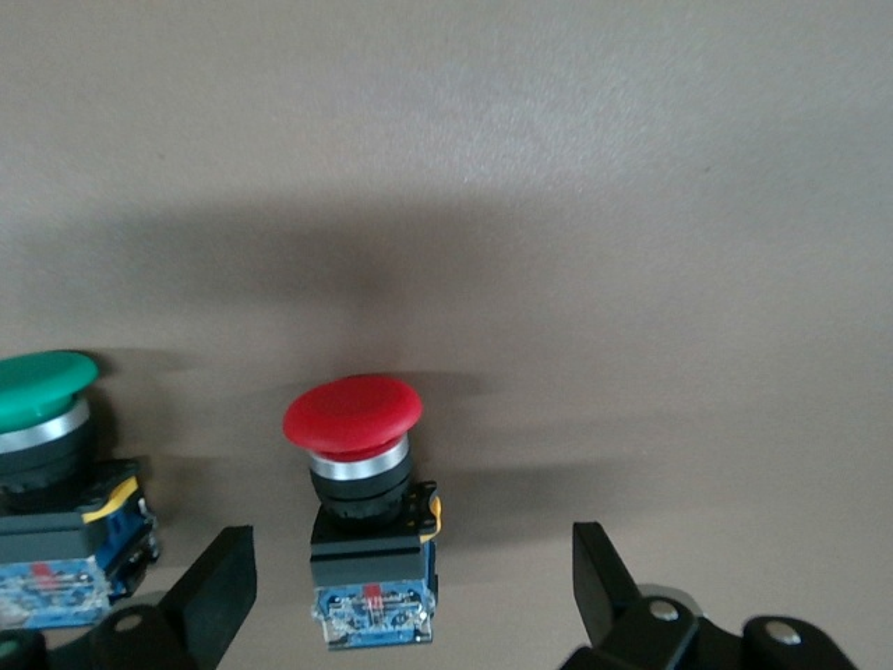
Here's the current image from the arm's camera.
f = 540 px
Check whether the red cap measures more than 6 cm from side to side. nope
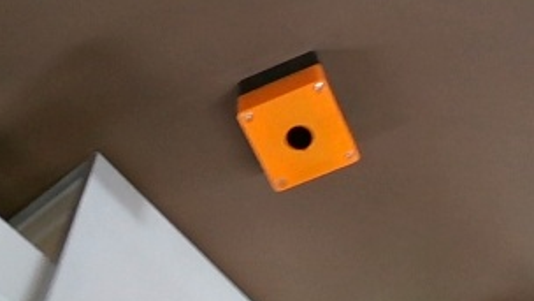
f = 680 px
Check whether the orange box measures more than 20 cm from side to side. nope
